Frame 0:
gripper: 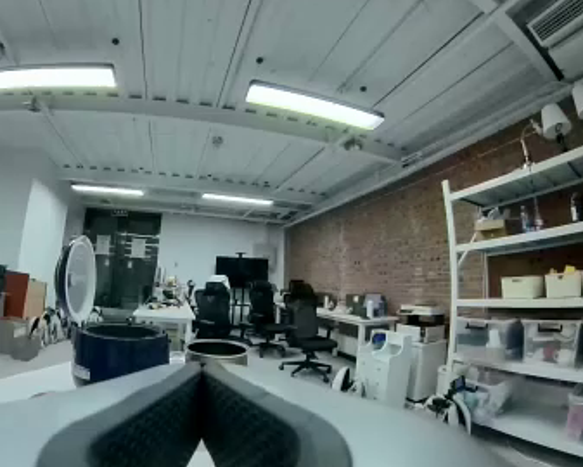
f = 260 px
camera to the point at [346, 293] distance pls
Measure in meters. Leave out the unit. 4.27
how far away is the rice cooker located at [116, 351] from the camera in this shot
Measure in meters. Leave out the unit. 0.50
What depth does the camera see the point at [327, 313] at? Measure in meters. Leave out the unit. 3.71
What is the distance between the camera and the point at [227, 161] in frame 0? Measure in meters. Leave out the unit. 3.70
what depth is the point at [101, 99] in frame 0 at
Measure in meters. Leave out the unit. 1.89
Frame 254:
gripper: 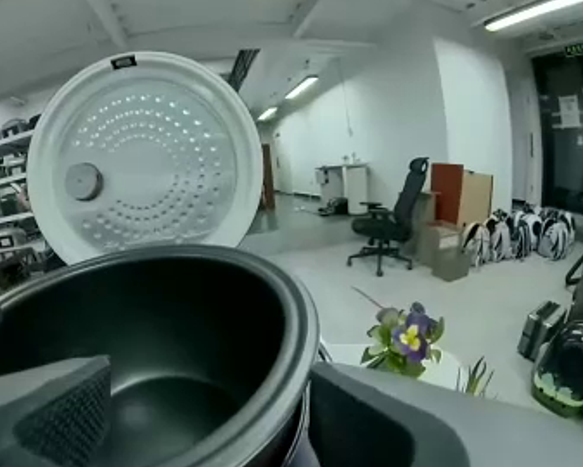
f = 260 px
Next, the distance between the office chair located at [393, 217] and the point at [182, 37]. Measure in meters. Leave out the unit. 3.02
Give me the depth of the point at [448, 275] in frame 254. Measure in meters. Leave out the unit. 2.40
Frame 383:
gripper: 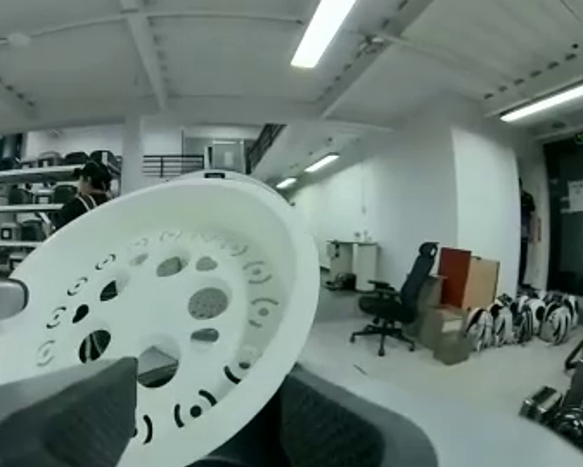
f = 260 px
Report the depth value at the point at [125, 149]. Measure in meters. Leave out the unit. 2.62
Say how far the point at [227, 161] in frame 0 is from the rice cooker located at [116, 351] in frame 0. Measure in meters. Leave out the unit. 3.52
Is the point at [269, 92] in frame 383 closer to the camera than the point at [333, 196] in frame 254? Yes.
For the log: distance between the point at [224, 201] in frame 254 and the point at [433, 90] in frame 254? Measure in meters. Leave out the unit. 3.29
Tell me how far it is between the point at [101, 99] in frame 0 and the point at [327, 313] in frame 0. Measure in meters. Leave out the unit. 3.83
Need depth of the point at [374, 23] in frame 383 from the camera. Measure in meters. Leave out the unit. 1.87
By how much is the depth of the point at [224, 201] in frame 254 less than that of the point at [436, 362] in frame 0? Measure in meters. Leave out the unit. 2.19
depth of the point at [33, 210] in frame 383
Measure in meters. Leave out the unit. 1.87
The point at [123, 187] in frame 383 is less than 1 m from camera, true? No.
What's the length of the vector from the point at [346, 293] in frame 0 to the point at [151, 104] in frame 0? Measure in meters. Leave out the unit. 3.80
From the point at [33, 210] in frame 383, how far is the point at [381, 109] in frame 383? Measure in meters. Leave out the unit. 4.53
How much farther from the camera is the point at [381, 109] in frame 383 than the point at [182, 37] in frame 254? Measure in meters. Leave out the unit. 1.16
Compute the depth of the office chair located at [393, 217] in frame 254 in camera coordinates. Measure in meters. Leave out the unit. 2.79
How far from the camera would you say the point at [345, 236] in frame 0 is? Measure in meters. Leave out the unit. 4.48
